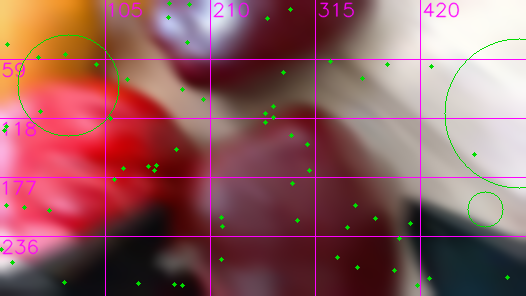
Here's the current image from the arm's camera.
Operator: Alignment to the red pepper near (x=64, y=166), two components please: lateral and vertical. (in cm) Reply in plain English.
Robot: Aligning the claw with the red pepper near (x=64, y=166) in the gripper's own frame takes 6.9 centimetres left and 1.9 centimetres up.
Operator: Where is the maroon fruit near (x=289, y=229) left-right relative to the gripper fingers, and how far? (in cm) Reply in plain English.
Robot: The left-right offset of the maroon fruit near (x=289, y=229) with respect to the end effector is 0.2 centimetres left.
